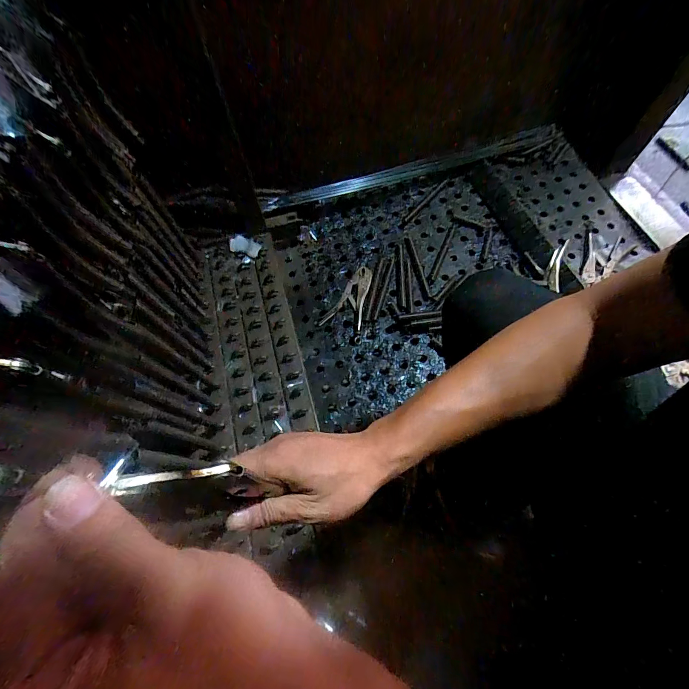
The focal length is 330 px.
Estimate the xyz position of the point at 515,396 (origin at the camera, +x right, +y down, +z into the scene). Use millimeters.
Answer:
(156, 47, 303)

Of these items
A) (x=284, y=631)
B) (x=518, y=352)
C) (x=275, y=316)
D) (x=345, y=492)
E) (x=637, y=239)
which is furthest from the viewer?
(x=637, y=239)

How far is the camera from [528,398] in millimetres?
303

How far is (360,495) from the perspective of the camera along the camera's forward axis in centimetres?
27.2

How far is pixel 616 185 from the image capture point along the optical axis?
989 millimetres

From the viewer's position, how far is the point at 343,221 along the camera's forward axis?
103.2 cm

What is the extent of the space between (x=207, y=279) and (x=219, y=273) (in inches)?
1.46

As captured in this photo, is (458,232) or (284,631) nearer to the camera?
(284,631)

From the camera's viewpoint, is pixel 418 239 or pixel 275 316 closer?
pixel 275 316

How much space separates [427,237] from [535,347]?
777mm

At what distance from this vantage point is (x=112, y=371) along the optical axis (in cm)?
65.2

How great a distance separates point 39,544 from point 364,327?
31.10 inches

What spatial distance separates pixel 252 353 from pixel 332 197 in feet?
1.765

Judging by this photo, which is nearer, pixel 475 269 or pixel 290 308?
pixel 290 308

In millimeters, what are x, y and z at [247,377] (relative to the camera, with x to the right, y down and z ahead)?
(-221, 74, 755)

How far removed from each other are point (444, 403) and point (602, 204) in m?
1.057

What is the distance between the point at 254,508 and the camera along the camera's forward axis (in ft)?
0.844

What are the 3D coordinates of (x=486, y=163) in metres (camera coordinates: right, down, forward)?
(0.437, -0.559, 1.027)

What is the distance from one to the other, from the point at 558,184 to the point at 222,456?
47.42 inches

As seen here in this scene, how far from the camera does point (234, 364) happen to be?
30.03 inches

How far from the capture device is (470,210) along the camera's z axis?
1016mm

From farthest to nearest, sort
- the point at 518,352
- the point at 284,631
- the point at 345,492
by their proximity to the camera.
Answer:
1. the point at 518,352
2. the point at 345,492
3. the point at 284,631

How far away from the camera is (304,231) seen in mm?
1004
